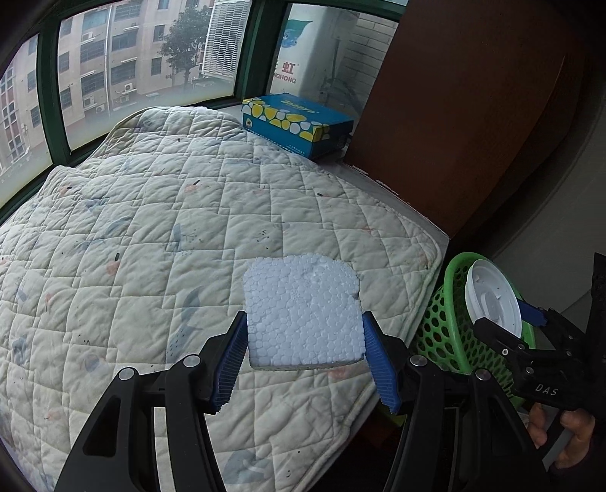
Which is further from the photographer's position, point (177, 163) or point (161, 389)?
point (177, 163)

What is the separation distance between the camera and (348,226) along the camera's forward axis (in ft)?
1.199

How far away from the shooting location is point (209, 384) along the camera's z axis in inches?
2.53

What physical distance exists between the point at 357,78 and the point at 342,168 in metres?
0.833

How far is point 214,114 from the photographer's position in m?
0.490

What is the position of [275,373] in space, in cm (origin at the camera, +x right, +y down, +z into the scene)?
(-2.7, 12.6, 20.7)

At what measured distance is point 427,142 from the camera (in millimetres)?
369

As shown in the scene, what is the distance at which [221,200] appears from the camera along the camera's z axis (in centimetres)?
34.4

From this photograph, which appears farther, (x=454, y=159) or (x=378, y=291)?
(x=454, y=159)

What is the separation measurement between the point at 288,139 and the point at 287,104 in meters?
0.110

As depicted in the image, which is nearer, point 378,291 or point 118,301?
point 118,301

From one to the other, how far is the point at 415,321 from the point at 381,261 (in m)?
0.101

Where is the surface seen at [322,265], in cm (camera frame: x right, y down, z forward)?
(1.1, 1.1, 13.2)

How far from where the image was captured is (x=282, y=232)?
33.0 cm

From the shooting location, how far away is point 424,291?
1.034ft

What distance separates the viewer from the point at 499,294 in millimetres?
182

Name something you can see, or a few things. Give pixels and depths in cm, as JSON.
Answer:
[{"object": "lid", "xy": [491, 299], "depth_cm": 17.4}, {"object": "brown wooden panel", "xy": [455, 131], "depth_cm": 32.0}, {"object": "white foam block", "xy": [303, 314], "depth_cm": 11.5}]

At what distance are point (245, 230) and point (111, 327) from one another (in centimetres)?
21.6
